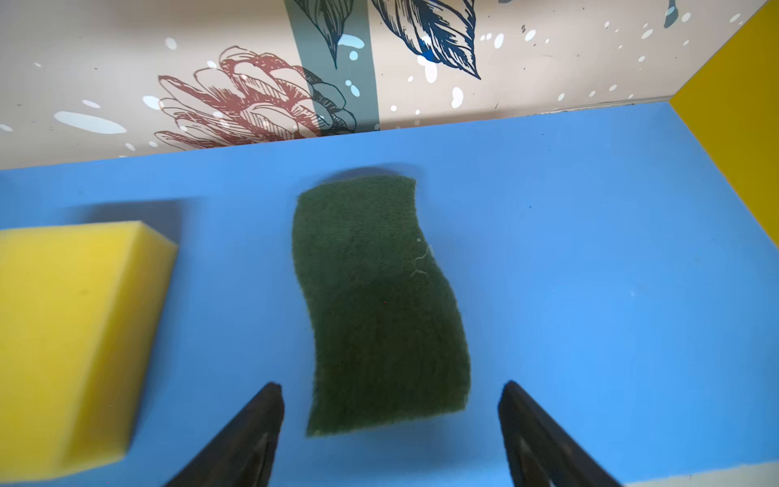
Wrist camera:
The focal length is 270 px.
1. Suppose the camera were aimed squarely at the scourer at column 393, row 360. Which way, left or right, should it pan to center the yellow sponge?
left
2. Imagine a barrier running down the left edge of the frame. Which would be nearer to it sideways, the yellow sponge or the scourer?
the yellow sponge
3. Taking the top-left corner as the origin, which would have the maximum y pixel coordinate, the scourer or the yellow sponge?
the scourer
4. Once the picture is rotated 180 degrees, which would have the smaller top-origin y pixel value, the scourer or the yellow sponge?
the scourer
